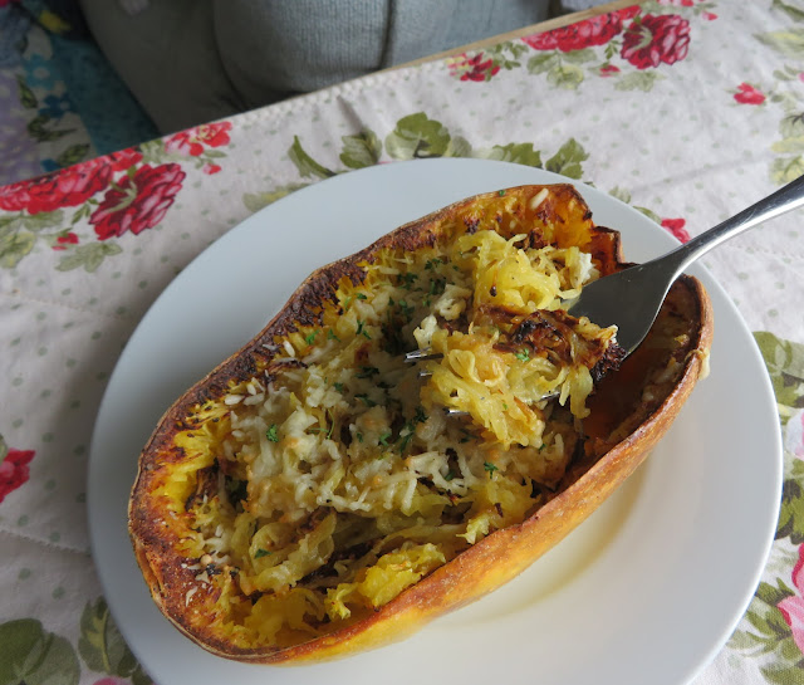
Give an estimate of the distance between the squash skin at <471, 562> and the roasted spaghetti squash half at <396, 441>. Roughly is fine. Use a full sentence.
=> distance from the squash skin at <471, 562> to the roasted spaghetti squash half at <396, 441> is roughly 5cm
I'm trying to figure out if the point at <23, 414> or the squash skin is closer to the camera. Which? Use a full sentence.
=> Comparing the point at <23, 414> and the squash skin, the smaller distance from the camera belongs to the squash skin.
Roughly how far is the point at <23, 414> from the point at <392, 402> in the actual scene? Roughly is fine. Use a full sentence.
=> Measured point to point, the point at <23, 414> and the point at <392, 402> are 15cm apart.
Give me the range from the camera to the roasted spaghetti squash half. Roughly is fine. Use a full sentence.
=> Relative to the camera, the roasted spaghetti squash half sits at a depth of 33cm.
